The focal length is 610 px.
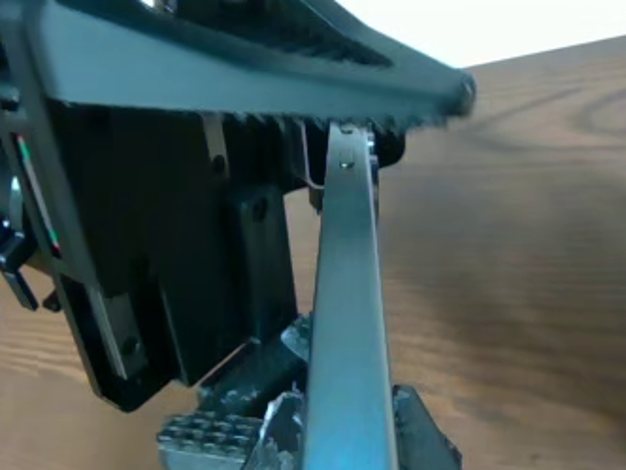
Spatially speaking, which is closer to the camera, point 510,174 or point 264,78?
point 264,78

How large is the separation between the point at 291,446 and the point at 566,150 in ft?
1.37

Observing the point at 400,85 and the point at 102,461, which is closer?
the point at 400,85

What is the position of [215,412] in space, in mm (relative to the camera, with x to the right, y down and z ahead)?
(-28, 51, 178)

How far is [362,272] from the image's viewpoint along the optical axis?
9.4 cm

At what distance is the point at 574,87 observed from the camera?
18.97 inches

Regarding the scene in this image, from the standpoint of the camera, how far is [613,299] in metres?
0.34

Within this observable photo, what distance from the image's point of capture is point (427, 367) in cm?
37.3

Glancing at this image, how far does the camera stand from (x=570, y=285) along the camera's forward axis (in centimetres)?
36.2

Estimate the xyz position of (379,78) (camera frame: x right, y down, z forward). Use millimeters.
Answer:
(12, -27, 104)

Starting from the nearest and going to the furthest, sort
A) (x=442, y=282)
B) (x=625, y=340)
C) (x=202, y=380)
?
(x=202, y=380) → (x=625, y=340) → (x=442, y=282)

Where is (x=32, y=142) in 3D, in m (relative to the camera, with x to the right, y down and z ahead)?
(-0.059, -0.019, 0.130)

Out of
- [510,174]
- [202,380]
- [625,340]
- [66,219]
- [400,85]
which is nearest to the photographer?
[400,85]

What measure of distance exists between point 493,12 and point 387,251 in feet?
0.76

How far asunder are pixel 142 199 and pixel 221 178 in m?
0.03

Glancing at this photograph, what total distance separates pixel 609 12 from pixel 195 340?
1.504 feet

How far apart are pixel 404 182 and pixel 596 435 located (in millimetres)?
260

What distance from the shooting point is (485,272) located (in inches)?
15.76

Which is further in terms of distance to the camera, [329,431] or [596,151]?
[596,151]

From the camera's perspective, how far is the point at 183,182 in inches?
6.21

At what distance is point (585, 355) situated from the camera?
328 mm

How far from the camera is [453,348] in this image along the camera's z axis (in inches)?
14.67

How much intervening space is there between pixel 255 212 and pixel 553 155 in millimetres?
330
